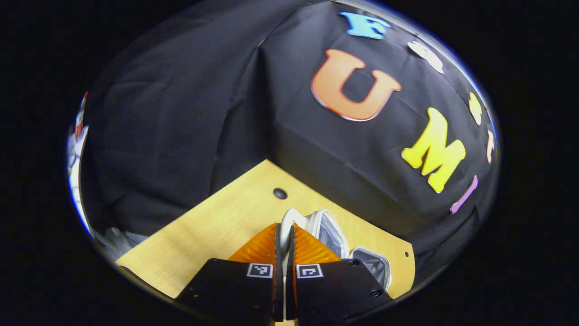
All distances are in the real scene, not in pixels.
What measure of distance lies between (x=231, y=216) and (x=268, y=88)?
49.7 centimetres

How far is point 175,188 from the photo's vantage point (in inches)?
21.60

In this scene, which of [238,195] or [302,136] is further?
[302,136]

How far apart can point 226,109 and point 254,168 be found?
292 millimetres

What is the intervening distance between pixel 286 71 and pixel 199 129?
41.4cm

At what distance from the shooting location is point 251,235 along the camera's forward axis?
287mm

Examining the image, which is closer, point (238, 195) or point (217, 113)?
point (238, 195)

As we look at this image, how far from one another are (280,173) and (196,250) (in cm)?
42.9

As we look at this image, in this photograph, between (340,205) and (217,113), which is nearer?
(217,113)

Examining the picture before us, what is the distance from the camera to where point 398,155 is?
436mm

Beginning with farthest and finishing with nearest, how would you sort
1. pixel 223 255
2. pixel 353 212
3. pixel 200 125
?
1. pixel 353 212
2. pixel 200 125
3. pixel 223 255

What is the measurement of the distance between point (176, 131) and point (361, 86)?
71.4 cm

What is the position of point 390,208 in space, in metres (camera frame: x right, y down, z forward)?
(0.468, 0.220, 0.519)

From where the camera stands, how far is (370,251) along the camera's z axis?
31.6 centimetres

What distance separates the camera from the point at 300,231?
0.12m

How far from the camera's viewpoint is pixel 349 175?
0.53 meters

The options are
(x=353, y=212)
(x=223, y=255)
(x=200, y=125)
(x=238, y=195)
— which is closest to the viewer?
(x=223, y=255)

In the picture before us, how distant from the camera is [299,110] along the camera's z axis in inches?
19.18

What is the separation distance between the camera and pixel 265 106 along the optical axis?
512mm

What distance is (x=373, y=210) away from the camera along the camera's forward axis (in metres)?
0.55

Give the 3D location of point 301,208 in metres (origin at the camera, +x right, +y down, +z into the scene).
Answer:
(0.043, 0.158, 0.457)

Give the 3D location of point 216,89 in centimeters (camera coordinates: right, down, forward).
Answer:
(-26.8, -32.2, 42.1)

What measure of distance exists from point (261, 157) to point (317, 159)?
0.811 feet
